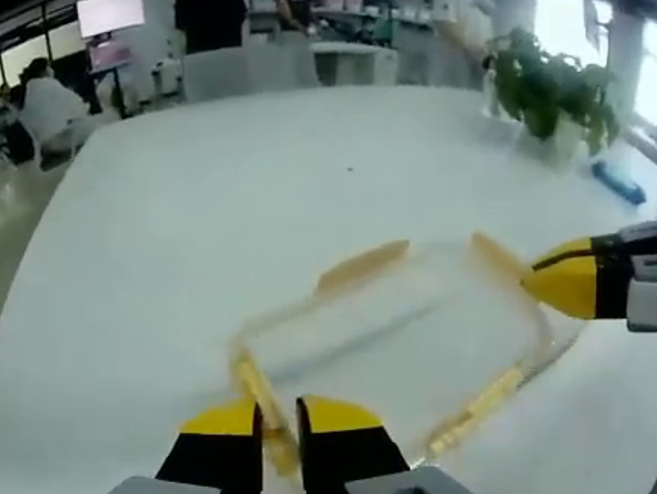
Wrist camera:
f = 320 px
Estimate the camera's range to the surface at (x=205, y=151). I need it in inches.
About 21.4 in.
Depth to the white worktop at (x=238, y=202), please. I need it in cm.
The depth is 41.0 cm.
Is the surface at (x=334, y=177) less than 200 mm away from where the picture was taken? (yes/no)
No
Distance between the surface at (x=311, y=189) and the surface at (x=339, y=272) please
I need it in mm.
About 166 mm, straight-line.
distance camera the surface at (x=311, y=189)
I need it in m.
Depth: 0.438 m.
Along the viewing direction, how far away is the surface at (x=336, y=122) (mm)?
That's 684 mm.
